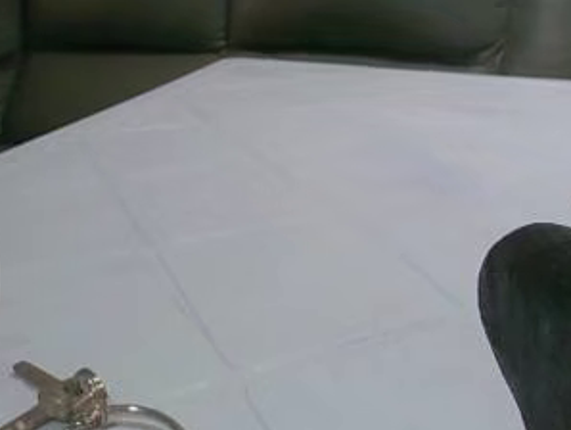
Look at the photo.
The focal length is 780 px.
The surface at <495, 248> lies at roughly 103 millimeters from the camera.
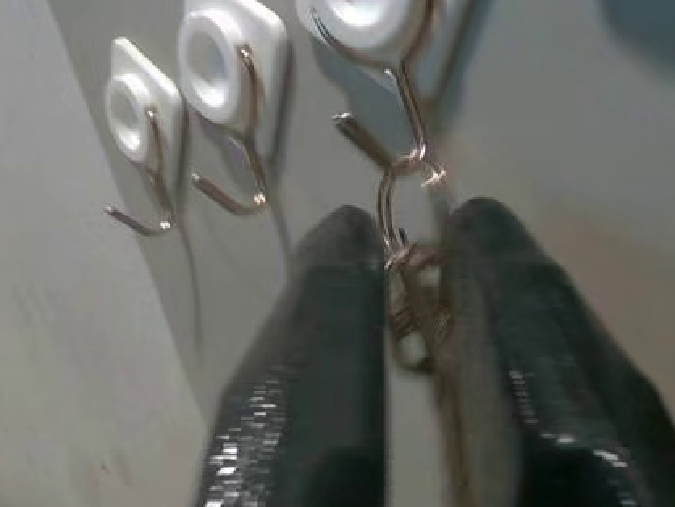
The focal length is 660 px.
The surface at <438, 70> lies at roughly 113 millimeters from the camera.
